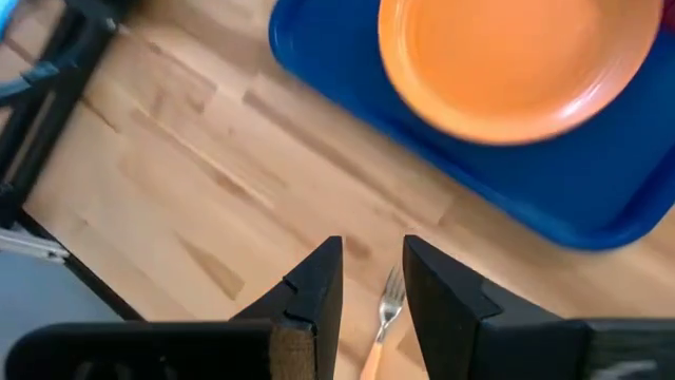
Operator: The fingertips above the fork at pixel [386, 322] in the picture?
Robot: Yes
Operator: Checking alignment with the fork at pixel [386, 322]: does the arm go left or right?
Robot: Right
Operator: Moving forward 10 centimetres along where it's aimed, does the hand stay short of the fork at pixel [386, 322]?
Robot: Yes
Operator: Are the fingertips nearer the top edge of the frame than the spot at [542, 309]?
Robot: Yes
